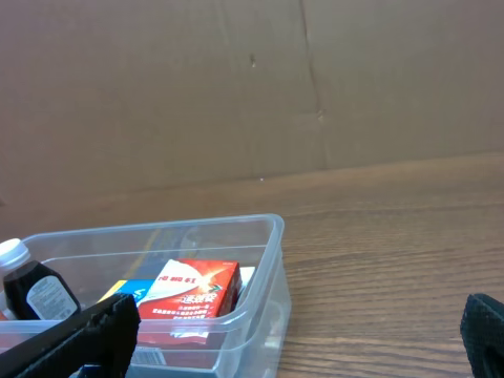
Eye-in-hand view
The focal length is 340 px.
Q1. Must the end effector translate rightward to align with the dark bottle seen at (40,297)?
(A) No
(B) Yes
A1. (A) No

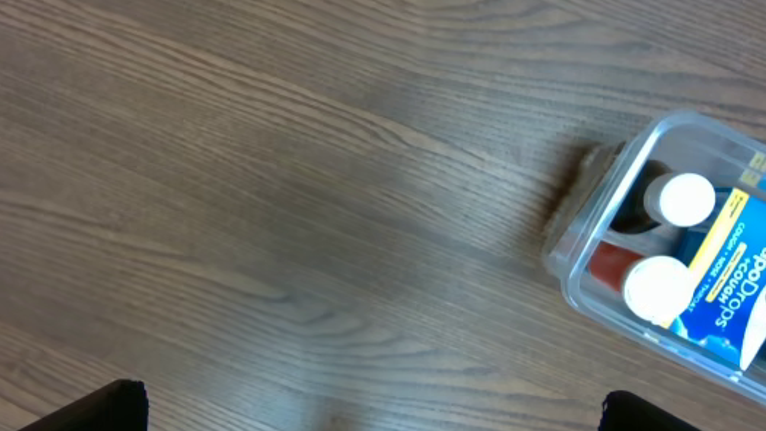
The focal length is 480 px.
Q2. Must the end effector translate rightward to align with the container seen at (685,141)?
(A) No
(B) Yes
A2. (B) Yes

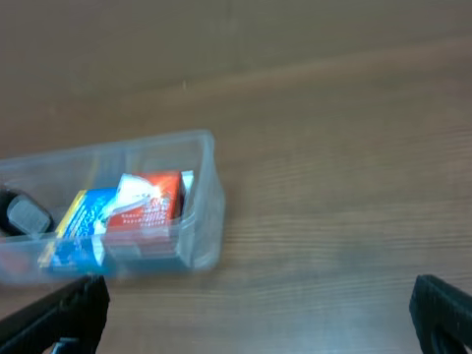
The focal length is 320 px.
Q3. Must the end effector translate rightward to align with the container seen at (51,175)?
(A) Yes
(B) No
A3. (B) No

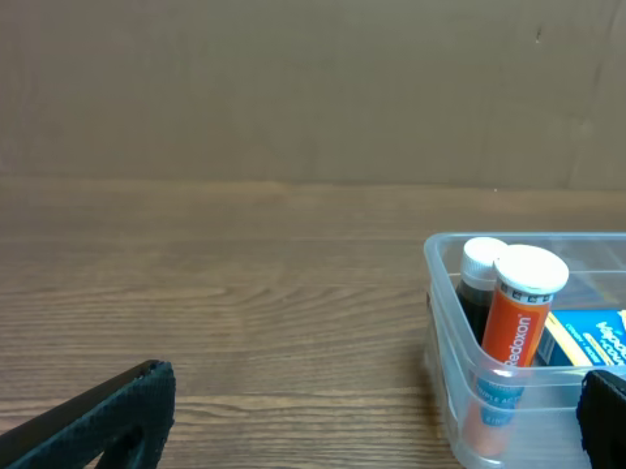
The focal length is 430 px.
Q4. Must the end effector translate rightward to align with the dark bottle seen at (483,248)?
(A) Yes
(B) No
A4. (A) Yes

